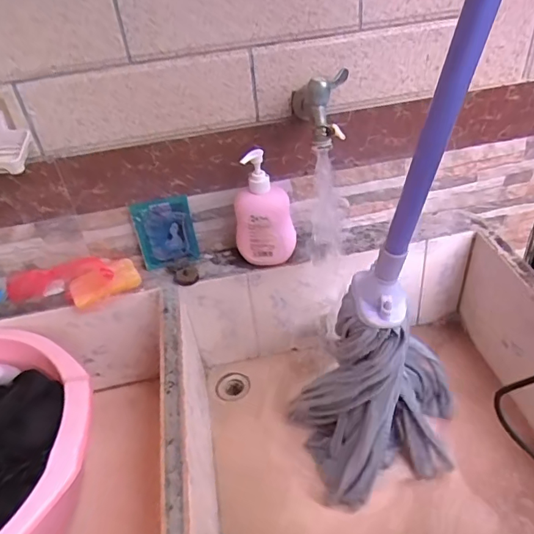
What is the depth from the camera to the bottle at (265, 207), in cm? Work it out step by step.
Edges: (260, 148), (267, 266)
Actual span across the view ≈ 17.9 cm
Span in pixels = √((267 - 260)² + (266 - 148)²) = 118 px
Focal length ≈ 480 px
Depth = focal length × actual span / span in pixels = 480 × 17.9 / 118 = 72.8 cm
